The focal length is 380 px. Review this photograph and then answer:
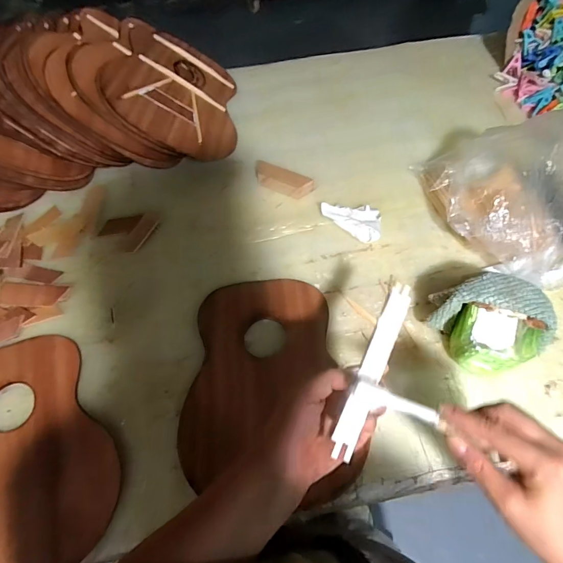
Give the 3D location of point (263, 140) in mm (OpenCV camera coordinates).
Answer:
(-35, -276, 751)

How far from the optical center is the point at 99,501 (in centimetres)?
47.3

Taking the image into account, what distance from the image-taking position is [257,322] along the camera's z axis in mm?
570

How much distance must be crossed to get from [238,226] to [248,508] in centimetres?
44.4

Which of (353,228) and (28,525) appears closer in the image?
(28,525)

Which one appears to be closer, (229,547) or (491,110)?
(229,547)

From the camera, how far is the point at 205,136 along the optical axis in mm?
702

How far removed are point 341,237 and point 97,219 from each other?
421 millimetres

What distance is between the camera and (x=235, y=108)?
79.4cm

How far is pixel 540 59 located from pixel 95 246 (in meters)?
0.953

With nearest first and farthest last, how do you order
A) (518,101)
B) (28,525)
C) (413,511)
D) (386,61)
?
1. (28,525)
2. (518,101)
3. (386,61)
4. (413,511)

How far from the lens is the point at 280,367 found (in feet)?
1.776

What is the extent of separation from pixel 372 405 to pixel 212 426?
0.256 meters

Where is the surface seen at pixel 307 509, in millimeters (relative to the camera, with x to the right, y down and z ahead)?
(32, 277, 468)

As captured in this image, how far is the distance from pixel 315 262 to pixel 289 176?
165 mm

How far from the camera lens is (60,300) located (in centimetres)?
59.8

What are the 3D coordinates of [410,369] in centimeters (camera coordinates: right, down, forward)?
(17.7, 12.1, 52.8)

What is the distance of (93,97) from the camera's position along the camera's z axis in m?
0.610

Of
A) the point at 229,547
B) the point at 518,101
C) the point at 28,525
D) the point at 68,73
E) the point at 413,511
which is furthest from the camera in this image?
the point at 413,511

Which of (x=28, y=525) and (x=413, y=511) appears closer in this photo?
(x=28, y=525)

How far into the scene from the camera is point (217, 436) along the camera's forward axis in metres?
0.503

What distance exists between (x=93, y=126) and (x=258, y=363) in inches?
17.75

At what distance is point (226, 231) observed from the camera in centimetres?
65.0
